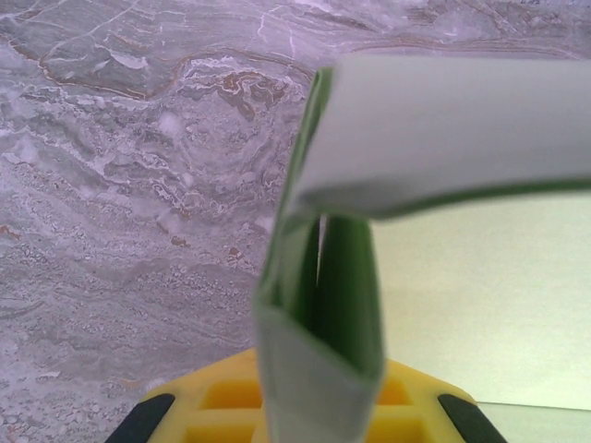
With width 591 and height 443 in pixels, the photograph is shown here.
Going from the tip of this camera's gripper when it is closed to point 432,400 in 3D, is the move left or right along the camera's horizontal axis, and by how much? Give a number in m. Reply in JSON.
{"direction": "right", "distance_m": 0.021}

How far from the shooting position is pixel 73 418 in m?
0.177

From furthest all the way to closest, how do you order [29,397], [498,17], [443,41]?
[498,17]
[443,41]
[29,397]

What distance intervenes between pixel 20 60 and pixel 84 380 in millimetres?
233

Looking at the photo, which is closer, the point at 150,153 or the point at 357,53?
the point at 150,153

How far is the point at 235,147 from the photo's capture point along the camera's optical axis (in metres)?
0.259

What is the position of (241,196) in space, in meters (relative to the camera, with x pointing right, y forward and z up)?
(-0.039, 0.243, 0.017)

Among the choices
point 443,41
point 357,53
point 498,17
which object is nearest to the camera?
point 357,53

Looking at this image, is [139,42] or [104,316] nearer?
[104,316]

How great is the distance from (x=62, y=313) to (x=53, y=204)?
0.069 metres

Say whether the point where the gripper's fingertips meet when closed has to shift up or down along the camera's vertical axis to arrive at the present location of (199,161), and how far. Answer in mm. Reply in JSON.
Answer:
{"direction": "up", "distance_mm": 77}

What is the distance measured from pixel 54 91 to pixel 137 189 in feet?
0.334

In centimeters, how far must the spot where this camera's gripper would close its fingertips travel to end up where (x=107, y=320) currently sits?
15.1

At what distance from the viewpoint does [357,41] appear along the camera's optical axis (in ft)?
1.079

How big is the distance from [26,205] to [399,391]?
0.242m

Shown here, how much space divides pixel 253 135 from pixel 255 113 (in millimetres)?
21

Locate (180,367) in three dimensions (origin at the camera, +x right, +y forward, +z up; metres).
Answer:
(-0.064, 0.194, -0.078)

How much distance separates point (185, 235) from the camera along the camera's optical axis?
226 millimetres

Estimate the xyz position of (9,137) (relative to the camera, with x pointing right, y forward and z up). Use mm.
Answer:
(-190, 234, 55)

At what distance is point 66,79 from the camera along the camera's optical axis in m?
0.260

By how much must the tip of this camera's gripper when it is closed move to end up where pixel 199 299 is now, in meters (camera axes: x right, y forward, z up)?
(-0.060, 0.118, -0.010)

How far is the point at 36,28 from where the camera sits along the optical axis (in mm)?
276

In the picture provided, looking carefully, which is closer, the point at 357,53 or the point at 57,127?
the point at 57,127

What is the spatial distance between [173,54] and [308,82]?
110mm

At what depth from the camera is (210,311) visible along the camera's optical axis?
209mm

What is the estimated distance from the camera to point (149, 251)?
0.218m

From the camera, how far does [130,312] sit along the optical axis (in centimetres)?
20.2
